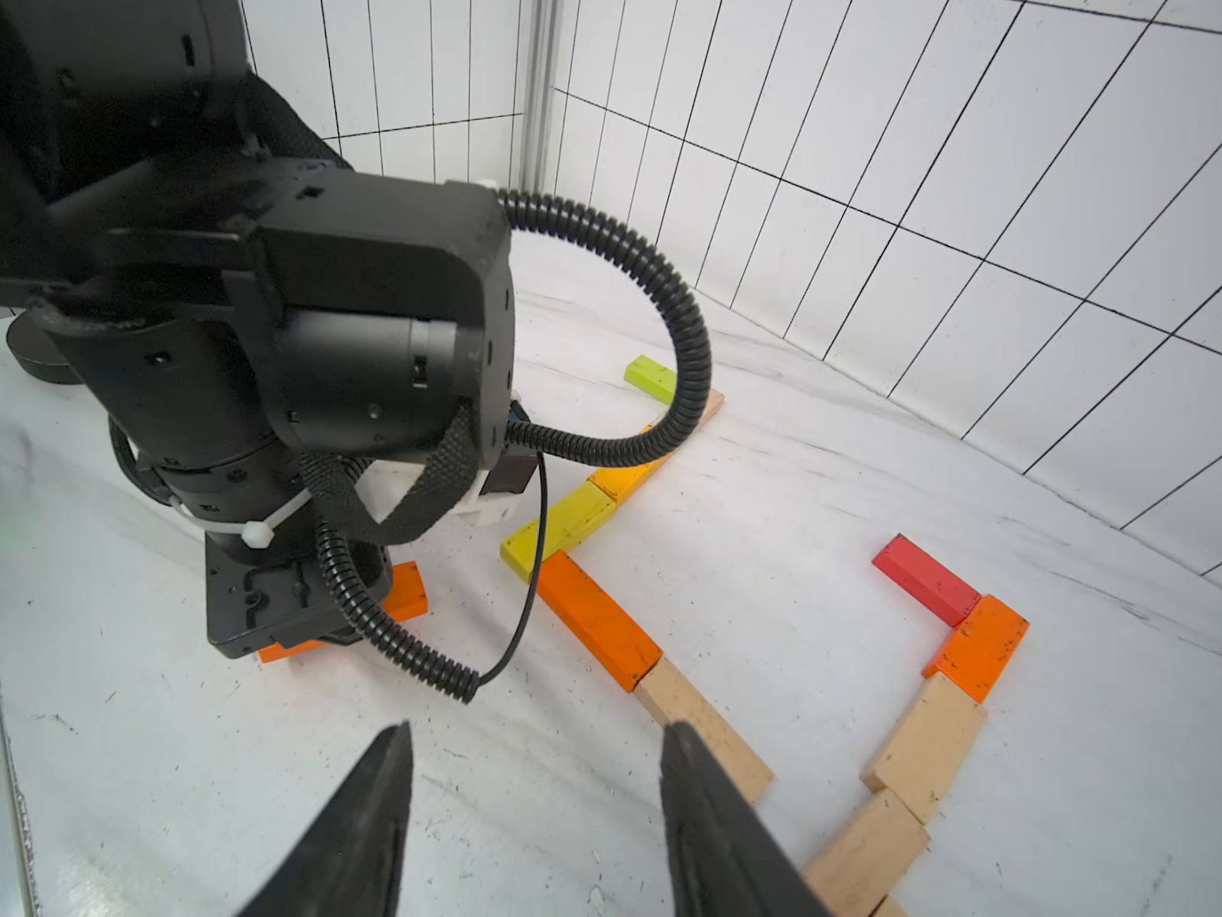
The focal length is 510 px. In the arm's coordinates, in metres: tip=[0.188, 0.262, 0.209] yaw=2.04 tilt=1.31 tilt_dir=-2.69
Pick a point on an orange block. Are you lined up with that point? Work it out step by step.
Orange block: pixel (977, 654)
Spot straight below the gripper: below the image
Offset right in the image: about 0.296 m
Offset up in the image: about 0.133 m
Image right, in the arm's axes = (cos(yaw), sin(yaw)) = (cos(2.04), sin(2.04)) = (-0.452, 0.892)
Image up, in the arm's axes = (-sin(yaw), cos(yaw)) = (-0.892, -0.452)
Move = offset right * image right + offset up * image up = 0.296 * (-0.452, 0.892) + 0.133 * (-0.892, -0.452) = (-0.252, 0.204) m
Goal = tip + move = (0.188, 0.262) + (-0.252, 0.204) = (-0.064, 0.466) m
Distance to move = sqrt((-0.252)^2 + 0.204^2) = 0.324 m
Lined up (within 0.02 m)? 0.324 >= 0.02, so no
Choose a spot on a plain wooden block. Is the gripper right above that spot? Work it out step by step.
Plain wooden block: pixel (870, 854)
Spot straight below the gripper: below the image
Offset right in the image: about 0.177 m
Offset up in the image: about 0.031 m
Image right, in the arm's axes = (cos(yaw), sin(yaw)) = (cos(2.04), sin(2.04)) = (-0.452, 0.892)
Image up, in the arm's axes = (-sin(yaw), cos(yaw)) = (-0.892, -0.452)
Move = offset right * image right + offset up * image up = 0.177 * (-0.452, 0.892) + 0.031 * (-0.892, -0.452) = (-0.108, 0.144) m
Goal = tip + move = (0.188, 0.262) + (-0.108, 0.144) = (0.080, 0.406) m
Distance to move = sqrt((-0.108)^2 + 0.144^2) = 0.180 m
Lined up (within 0.02 m)? 0.180 >= 0.02, so no
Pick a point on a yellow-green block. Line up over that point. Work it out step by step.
Yellow-green block: pixel (589, 507)
Spot straight below the gripper: below the image
Offset right in the image: about 0.052 m
Offset up in the image: about 0.224 m
Image right, in the arm's axes = (cos(yaw), sin(yaw)) = (cos(2.04), sin(2.04)) = (-0.452, 0.892)
Image up, in the arm's axes = (-sin(yaw), cos(yaw)) = (-0.892, -0.452)
Move = offset right * image right + offset up * image up = 0.052 * (-0.452, 0.892) + 0.224 * (-0.892, -0.452) = (-0.223, -0.055) m
Goal = tip + move = (0.188, 0.262) + (-0.223, -0.055) = (-0.035, 0.207) m
Distance to move = sqrt((-0.223)^2 + (-0.055)^2) = 0.230 m
Lined up to begin with (within 0.02 m)? 0.230 >= 0.02, so no
